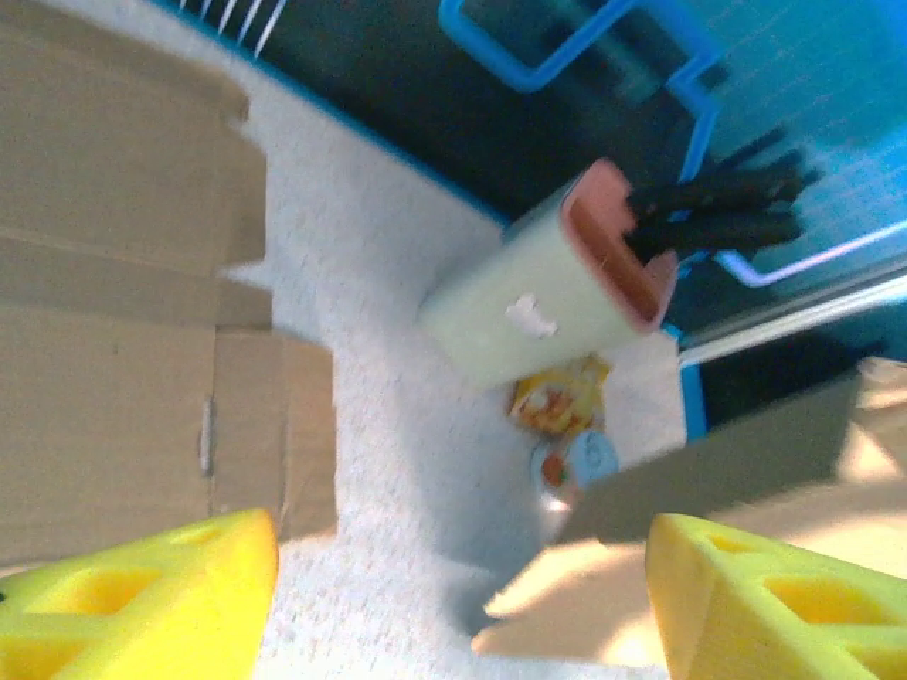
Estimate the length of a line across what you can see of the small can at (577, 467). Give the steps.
Real size ≈ 9.0 cm
Edge pixels: (534, 482), (615, 455)
Size in pixels = √((615 − 534)² + (482 − 455)²) = 85 px
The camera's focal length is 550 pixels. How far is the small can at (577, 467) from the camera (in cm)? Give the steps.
Distance from the camera = focal length × real size / size in pixels = 550 × 9.0 / 85 = 58.2 cm
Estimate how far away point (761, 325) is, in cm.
83.8
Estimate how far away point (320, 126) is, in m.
0.568
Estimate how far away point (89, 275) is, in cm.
38.4
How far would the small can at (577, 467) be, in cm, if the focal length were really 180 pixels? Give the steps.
Distance from the camera = focal length × real size / size in pixels = 180 × 9.0 / 85 = 19.1 cm
